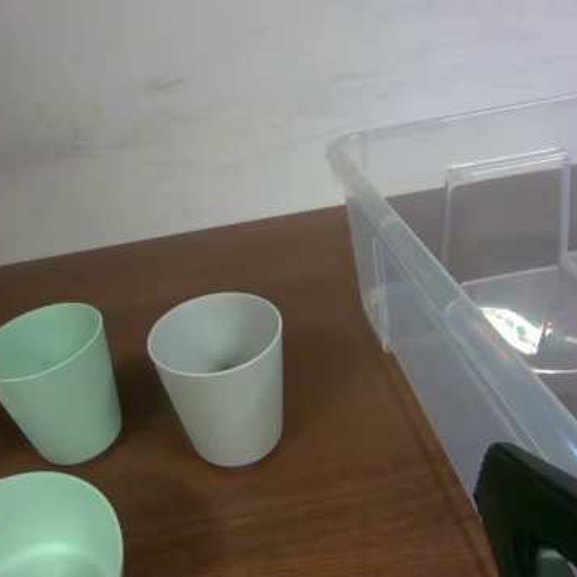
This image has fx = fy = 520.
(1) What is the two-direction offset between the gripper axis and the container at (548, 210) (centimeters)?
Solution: The alignment correction needed for the container at (548, 210) in the tool frame is 24.6 cm to the right and 5.1 cm down.
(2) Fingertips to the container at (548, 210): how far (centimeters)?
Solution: The fingertips are 40.9 cm from the container at (548, 210).
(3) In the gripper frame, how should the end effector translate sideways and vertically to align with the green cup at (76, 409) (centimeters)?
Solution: The sideways and vertical offset from the gripper's axis to the green cup at (76, 409) is 9.4 cm to the left and 12.7 cm down.
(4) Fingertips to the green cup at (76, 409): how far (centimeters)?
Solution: The fingertips are 23.6 cm from the green cup at (76, 409).
